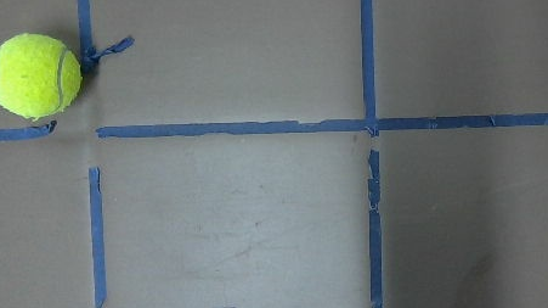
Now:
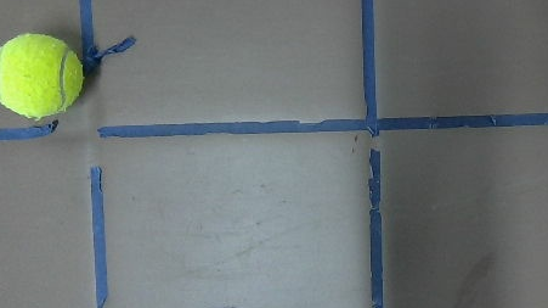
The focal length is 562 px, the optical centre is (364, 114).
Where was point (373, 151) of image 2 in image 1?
[372, 151]
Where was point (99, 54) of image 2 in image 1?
[97, 54]
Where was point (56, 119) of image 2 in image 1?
[54, 120]
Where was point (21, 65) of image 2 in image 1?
[18, 65]
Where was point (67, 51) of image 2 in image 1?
[65, 51]
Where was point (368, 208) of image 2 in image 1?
[367, 209]
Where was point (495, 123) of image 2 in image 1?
[494, 123]
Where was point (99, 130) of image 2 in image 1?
[97, 131]
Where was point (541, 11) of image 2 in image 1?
[540, 11]
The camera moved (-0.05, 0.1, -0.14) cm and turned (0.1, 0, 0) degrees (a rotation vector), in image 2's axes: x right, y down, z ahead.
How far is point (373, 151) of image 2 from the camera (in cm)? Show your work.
Match in image 1: (372, 151)
Lens distortion: small
With the camera's turn undone = (372, 151) rotated by (-0.1, 0, 0) degrees = (372, 152)
Shift in x = 372 - 373 = -1 px, too small to triangulate
Estimated depth ≈ 48.7 cm
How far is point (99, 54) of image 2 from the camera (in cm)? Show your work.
Match in image 1: (97, 54)
Lens distortion: small
With the camera's turn undone = (97, 54) rotated by (-0.1, 0, 0) degrees = (97, 55)
Shift in x = 97 - 99 = -2 px, too small to triangulate
Estimated depth ≈ 48.0 cm
